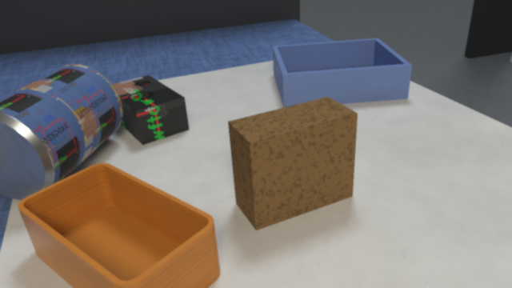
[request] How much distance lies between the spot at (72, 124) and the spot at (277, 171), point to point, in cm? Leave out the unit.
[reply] 16
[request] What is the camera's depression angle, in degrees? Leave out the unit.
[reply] 28
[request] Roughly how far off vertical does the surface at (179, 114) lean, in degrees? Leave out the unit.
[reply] 0
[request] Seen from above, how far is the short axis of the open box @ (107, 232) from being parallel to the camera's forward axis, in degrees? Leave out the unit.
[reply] 39
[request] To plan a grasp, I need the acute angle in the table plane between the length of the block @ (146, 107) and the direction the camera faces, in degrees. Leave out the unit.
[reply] 33
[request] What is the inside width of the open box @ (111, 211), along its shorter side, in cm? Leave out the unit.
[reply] 6
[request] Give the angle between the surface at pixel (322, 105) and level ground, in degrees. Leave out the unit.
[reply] 0
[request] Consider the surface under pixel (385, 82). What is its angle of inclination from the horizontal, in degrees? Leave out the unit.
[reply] 90
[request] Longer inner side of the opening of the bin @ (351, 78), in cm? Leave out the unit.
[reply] 12
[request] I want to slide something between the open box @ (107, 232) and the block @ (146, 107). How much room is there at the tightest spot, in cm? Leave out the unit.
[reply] 9
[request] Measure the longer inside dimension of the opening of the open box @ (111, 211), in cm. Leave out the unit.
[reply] 11
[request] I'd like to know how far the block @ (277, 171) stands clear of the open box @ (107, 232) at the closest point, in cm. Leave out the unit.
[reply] 4
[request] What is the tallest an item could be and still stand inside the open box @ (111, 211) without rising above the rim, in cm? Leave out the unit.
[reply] 3
